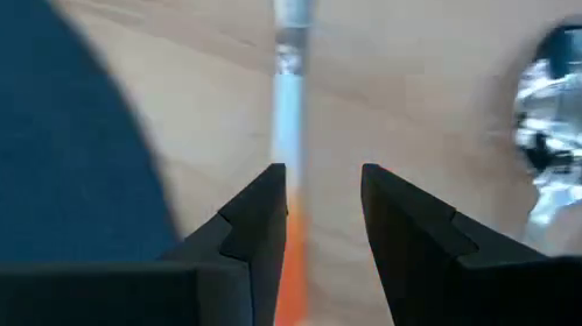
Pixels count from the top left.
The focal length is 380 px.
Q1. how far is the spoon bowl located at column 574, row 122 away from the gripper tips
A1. 96 mm from the fingertips.

